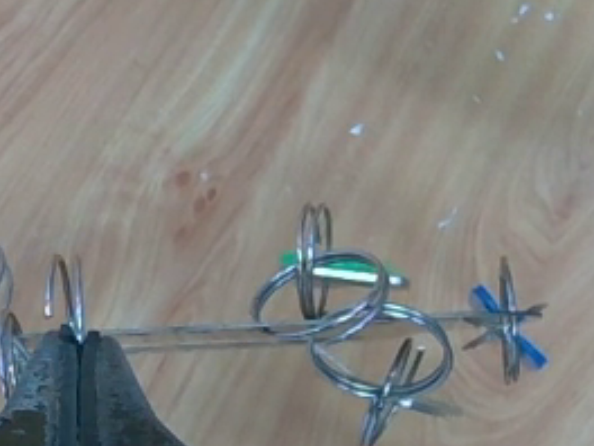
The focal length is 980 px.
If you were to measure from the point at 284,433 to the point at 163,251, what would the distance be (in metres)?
0.071

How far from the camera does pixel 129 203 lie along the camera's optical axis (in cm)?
33.0

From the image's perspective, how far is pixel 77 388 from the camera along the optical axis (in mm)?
117

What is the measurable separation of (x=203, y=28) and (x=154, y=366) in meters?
0.116

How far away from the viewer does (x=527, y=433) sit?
0.301m

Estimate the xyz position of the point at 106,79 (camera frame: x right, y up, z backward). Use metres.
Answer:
(-0.067, 0.050, -0.338)

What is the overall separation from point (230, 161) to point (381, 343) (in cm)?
7.6

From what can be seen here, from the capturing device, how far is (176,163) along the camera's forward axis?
1.081ft

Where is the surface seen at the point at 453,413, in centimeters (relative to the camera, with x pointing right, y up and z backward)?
(4.4, -5.6, -30.2)

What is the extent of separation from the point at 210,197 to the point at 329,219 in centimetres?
4.0

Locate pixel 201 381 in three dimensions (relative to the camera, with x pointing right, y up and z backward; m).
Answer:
(-0.032, -0.052, -0.318)

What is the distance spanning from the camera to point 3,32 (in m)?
0.347

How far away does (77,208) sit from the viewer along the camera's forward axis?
1.091 ft

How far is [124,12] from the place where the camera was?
0.341 metres

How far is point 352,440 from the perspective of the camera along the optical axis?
1.010 feet

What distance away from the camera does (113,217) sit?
330 mm
